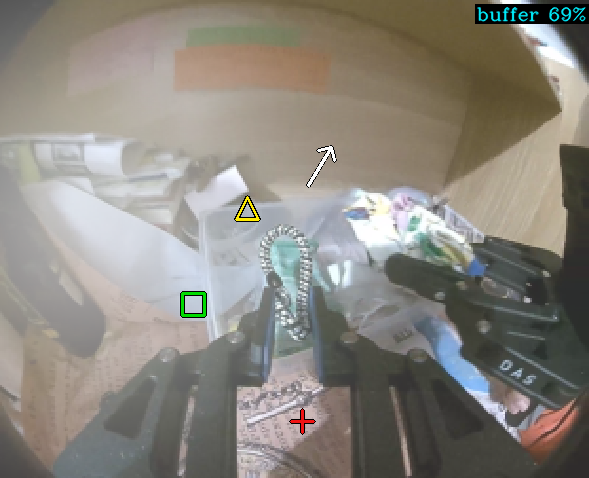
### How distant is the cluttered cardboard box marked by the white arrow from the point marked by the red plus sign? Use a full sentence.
As the crow flies, the point marked by the red plus sign to the cluttered cardboard box marked by the white arrow is 347 mm.

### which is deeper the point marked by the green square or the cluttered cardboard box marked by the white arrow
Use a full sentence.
Out of the point marked by the green square and the cluttered cardboard box marked by the white arrow, the one further from the camera is the cluttered cardboard box marked by the white arrow.

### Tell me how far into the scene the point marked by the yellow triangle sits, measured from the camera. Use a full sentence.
The camera sees the point marked by the yellow triangle at a depth of 235 mm.

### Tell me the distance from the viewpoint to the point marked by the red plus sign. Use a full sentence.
Relative to the camera, the point marked by the red plus sign sits at a depth of 139 mm.

